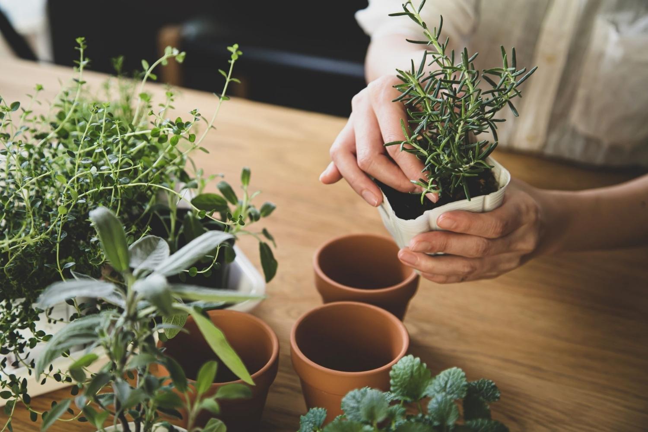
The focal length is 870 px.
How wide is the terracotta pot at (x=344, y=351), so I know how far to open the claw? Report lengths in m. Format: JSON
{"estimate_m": 0.084}
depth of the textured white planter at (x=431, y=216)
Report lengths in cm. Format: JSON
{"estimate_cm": 63.4}
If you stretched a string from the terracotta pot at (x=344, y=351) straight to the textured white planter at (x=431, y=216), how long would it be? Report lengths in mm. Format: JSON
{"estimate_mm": 121}
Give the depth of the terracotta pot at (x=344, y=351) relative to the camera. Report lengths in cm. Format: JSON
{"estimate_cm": 65.3}
